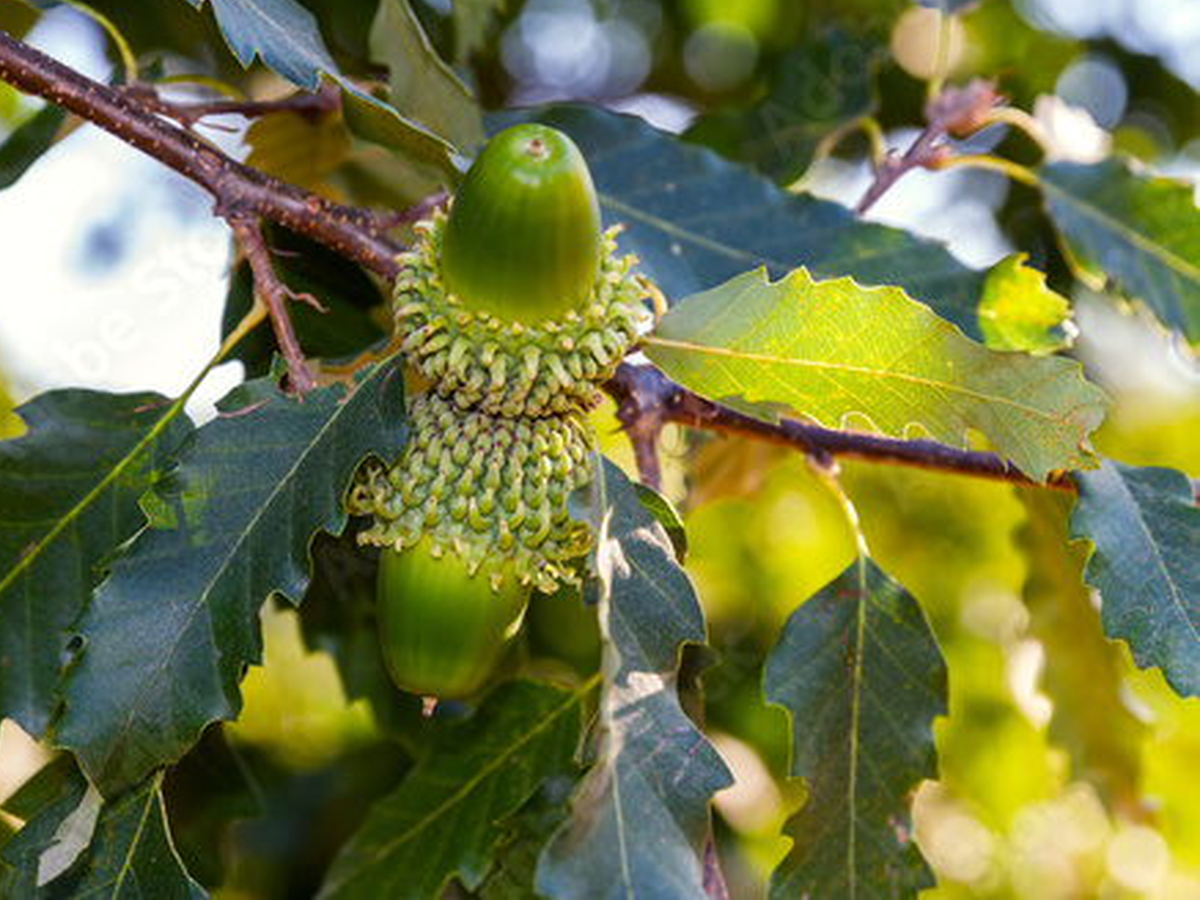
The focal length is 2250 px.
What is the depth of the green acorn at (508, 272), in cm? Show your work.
Opposite edges: (526, 124), (526, 420)
Actual span: about 2.9 cm
Span in the image = 420 - 124 = 296 px
Distance from the camera = focal length * actual span / span in the image = 2250 * 2.9 / 296 = 22.0 cm
